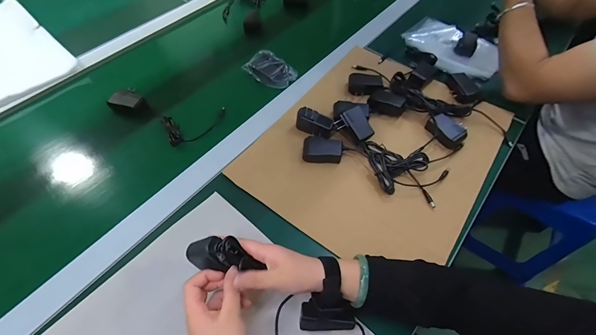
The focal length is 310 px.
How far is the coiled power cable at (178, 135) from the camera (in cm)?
65.1
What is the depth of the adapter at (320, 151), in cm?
58.9
